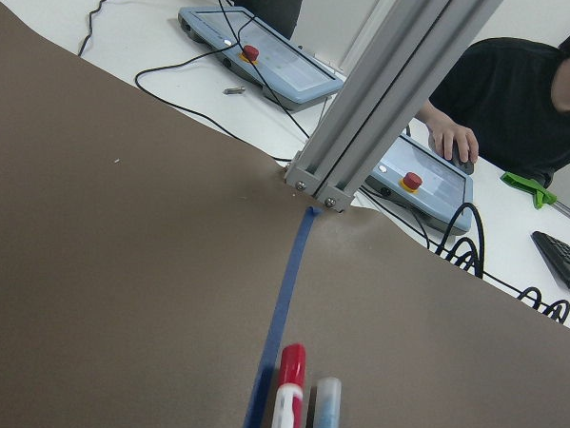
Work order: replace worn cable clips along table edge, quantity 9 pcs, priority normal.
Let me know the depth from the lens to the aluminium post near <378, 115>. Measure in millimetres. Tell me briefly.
Around 373 millimeters.
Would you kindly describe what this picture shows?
The picture shows a brown work surface with a strip of blue tape and a metal post, a red-capped marker-like object in the foreground, and a white table behind holding two control pendants with red buttons, black cables and a person in a dark shirt.
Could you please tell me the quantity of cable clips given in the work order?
9 pcs
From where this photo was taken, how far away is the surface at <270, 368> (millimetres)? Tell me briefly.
It's about 281 millimeters away.
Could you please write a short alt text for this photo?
A tilted view of a brown work surface with a metal post, with control pendants and a person beyond it.
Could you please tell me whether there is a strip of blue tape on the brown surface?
Yes, a strip of blue tape runs along the brown surface.
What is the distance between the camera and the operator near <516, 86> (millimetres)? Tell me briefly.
The depth is 1150 millimeters.
